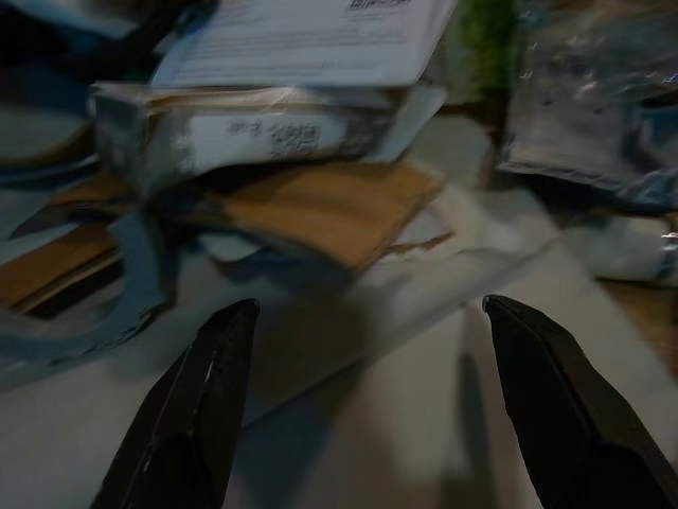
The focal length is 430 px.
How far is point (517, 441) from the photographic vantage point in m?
0.09

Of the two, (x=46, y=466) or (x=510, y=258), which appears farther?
(x=510, y=258)

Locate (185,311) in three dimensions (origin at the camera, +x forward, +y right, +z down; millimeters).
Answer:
(125, -45, 18)

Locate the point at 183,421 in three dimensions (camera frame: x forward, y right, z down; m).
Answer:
(0.064, -0.024, 0.026)

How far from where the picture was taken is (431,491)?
97 millimetres

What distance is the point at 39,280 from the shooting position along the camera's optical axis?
0.11 meters

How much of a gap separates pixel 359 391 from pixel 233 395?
0.04m

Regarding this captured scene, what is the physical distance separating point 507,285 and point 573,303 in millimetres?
20

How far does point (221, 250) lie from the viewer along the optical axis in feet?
0.35

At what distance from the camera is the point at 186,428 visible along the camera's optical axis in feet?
0.21

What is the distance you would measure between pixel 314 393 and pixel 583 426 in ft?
0.20

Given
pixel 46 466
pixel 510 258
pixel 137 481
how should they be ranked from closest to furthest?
pixel 137 481, pixel 46 466, pixel 510 258

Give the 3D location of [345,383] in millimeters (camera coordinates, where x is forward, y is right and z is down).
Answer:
(116, 1, 36)

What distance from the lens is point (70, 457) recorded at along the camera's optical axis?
0.10 meters

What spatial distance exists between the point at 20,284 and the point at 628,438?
13.6 cm

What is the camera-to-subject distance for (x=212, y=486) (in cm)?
7.2

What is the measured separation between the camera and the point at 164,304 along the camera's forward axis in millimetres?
121

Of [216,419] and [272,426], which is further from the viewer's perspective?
[272,426]

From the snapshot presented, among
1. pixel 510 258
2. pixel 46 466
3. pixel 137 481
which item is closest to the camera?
pixel 137 481

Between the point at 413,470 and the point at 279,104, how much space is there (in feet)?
0.31

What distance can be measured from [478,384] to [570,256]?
2.10 inches

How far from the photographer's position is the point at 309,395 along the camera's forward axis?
11.0cm

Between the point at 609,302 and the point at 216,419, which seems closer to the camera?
the point at 216,419
